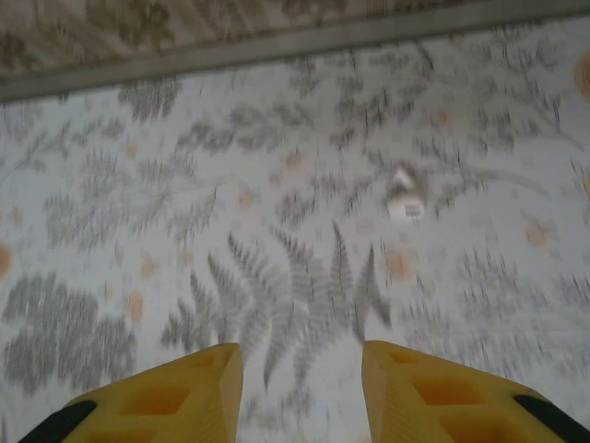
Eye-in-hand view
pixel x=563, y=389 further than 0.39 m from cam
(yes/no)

no

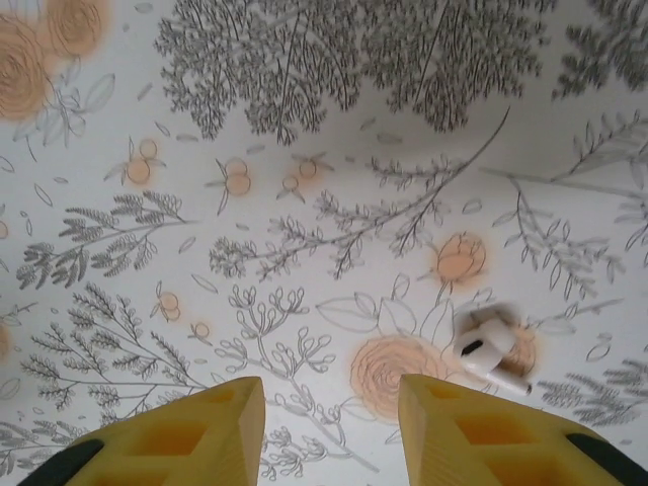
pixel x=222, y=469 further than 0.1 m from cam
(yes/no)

no

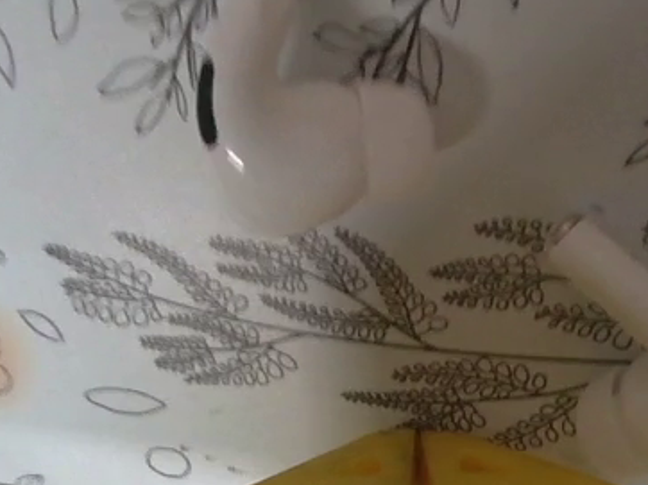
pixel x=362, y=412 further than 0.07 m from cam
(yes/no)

yes

